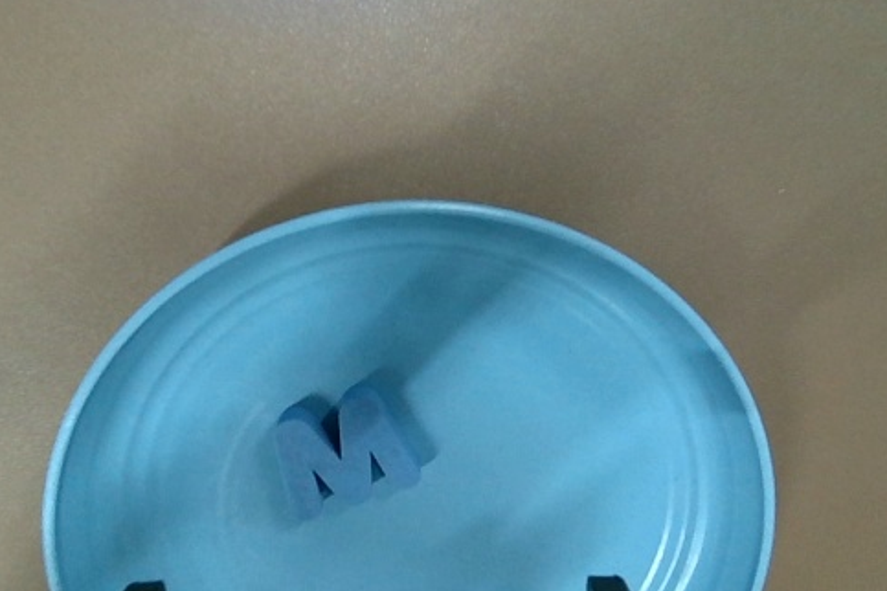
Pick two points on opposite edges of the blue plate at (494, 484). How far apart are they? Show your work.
Actual size ≈ 19.0 cm
Edges: (48, 484), (772, 484)
Size in the image = 772 - 48 = 724 px
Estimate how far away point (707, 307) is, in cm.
20.2
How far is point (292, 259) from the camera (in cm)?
18.0
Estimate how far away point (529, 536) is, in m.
0.218
